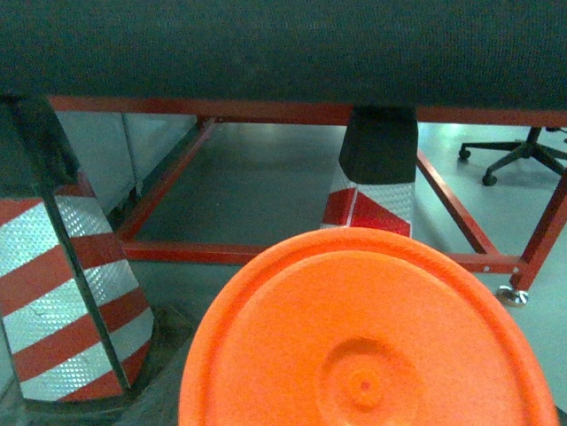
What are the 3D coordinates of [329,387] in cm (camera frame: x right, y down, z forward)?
(0.8, 3.3, 7.0)

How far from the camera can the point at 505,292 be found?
3.521 ft

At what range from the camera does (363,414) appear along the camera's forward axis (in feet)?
0.221

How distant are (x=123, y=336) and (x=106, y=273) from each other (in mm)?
133

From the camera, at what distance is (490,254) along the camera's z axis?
1.029 metres

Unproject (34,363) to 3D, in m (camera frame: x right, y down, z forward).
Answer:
(-0.445, 0.248, 0.621)

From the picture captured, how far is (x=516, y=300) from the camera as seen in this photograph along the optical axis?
105.4cm

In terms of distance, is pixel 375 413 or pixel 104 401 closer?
pixel 375 413

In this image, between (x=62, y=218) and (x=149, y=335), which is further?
(x=149, y=335)

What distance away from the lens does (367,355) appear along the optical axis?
71mm

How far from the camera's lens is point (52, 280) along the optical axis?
0.557 meters

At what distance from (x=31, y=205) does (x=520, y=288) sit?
1.206 m

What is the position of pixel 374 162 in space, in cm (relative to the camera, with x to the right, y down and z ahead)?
(12.8, -8.9, 53.5)

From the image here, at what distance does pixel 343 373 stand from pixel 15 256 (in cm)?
62.8

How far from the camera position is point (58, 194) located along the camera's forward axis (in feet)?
1.708

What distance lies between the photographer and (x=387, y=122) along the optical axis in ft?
1.693

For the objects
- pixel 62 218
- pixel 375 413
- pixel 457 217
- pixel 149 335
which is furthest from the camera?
pixel 457 217

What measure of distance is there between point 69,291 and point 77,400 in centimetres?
24.7

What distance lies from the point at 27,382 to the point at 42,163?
41.8 centimetres

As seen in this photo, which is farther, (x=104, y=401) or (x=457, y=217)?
(x=457, y=217)

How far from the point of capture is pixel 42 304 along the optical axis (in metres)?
0.574

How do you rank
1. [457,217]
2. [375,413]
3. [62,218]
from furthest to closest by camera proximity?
1. [457,217]
2. [62,218]
3. [375,413]

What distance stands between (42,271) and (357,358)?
62.2cm
